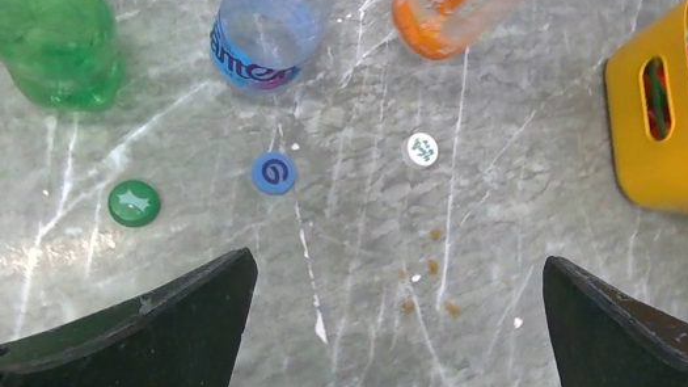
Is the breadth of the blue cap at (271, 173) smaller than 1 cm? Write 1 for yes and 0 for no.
0
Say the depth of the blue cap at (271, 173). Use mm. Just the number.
379
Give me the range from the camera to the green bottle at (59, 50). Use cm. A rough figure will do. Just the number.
26
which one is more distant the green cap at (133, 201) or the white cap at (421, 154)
white cap
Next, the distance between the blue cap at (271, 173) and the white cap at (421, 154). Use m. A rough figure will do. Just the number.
0.13
